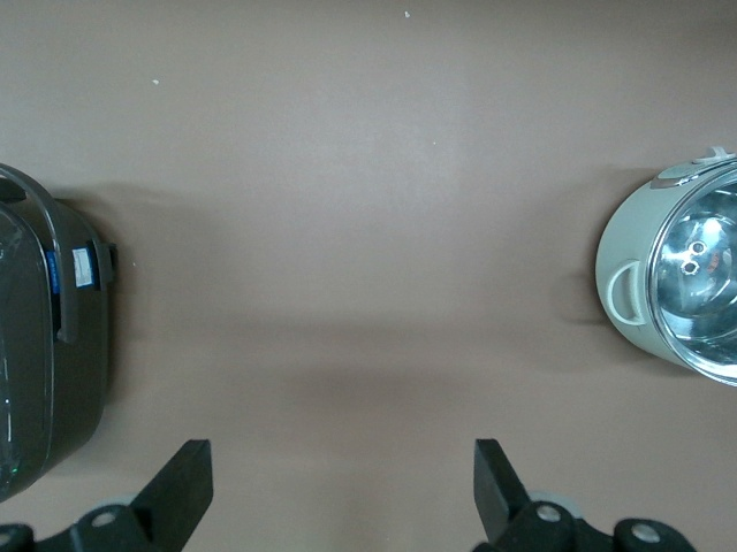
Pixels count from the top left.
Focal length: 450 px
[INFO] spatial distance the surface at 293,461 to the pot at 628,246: 526 mm
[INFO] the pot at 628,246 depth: 507 mm
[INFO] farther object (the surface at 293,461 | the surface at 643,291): the surface at 293,461
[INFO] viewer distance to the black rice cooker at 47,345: 471 mm
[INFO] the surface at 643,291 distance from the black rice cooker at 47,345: 638 mm
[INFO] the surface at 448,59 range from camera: 570 mm
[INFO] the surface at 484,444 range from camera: 147 mm
